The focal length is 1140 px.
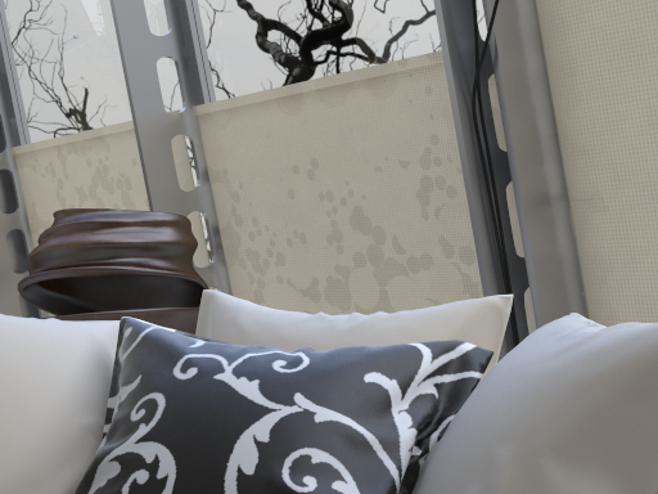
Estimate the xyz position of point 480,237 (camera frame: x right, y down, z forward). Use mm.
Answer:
(399, -26, 3050)

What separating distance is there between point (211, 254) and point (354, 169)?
90cm

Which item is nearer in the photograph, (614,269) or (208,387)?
(208,387)

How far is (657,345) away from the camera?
1.27m

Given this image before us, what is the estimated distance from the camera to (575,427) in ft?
4.17

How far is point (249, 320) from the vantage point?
199 centimetres

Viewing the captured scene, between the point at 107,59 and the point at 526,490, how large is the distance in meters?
3.84

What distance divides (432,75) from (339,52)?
468 millimetres

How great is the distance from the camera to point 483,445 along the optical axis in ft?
4.42

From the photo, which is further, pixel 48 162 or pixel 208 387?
pixel 48 162

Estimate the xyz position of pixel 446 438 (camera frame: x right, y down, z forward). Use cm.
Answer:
(15, 25, 148)

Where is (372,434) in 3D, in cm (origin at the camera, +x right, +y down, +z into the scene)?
(6, 25, 151)

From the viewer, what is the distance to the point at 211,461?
4.78ft

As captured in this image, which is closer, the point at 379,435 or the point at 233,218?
the point at 379,435

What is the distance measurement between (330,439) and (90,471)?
33 centimetres

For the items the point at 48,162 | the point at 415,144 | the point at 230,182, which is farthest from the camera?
the point at 48,162

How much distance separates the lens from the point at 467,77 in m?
3.04

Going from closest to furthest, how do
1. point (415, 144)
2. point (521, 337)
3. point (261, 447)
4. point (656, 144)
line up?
point (261, 447)
point (656, 144)
point (521, 337)
point (415, 144)

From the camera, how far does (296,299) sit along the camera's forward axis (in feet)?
13.3

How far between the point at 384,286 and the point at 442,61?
2.60 ft

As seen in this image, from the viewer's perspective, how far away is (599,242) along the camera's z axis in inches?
121

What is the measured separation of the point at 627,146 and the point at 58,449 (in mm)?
1842

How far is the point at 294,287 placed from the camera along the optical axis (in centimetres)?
406
